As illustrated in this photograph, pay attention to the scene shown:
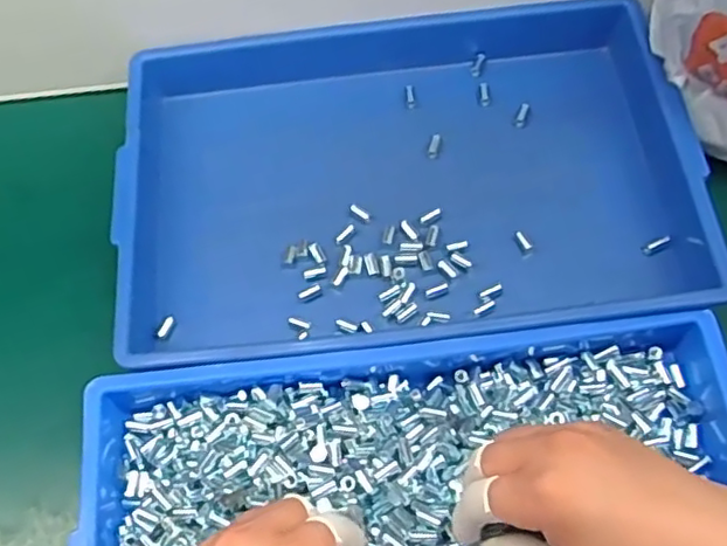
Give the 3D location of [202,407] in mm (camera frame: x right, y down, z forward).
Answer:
(-111, 94, 468)

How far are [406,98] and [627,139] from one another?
0.600 feet

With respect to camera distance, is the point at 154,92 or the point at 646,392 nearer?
the point at 646,392

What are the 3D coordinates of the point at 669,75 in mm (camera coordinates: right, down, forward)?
(234, -149, 555)

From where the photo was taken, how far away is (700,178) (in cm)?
50.2

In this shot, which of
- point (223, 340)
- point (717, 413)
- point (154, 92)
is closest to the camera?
point (717, 413)

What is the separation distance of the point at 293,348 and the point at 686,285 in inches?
11.58

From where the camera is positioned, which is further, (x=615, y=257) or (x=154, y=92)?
(x=154, y=92)

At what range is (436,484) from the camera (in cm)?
42.5

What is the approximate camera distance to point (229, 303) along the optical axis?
527mm

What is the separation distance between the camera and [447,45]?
24.58 inches

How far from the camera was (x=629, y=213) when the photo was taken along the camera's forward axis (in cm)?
54.3

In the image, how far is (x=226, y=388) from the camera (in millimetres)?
472

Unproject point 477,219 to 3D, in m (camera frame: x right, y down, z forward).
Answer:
(0.087, -0.039, 0.537)

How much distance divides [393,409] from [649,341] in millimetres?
186

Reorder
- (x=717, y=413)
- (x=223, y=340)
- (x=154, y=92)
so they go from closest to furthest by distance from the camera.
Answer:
(x=717, y=413)
(x=223, y=340)
(x=154, y=92)

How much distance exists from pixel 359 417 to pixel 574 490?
171mm

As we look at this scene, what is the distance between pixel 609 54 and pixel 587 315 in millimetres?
259

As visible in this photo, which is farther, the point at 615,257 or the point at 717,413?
the point at 615,257

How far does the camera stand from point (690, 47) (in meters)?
0.511

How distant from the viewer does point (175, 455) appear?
0.456 metres

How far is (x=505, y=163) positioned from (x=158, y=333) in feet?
0.992

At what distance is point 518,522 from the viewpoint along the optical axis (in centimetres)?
33.1
